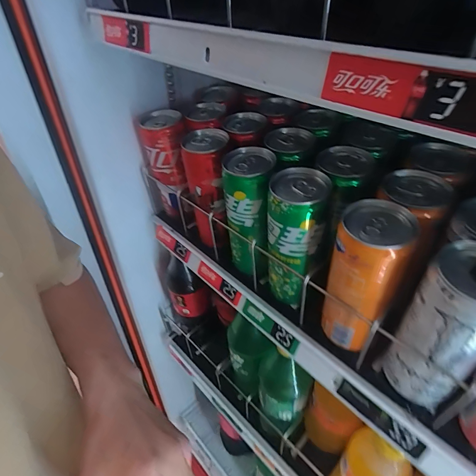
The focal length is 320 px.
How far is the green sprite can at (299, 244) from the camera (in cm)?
31.6
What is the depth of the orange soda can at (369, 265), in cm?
27.5
